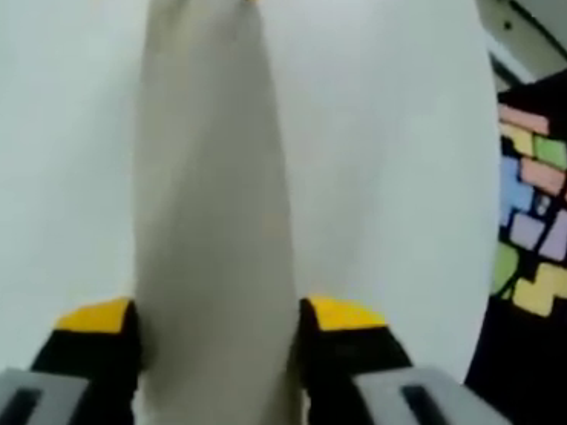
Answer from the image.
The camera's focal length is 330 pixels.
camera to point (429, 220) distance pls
162 mm or so.

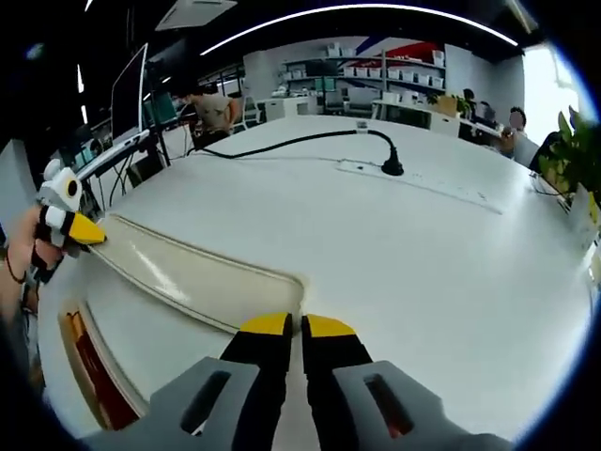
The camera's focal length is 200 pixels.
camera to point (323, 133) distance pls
309 mm or so.

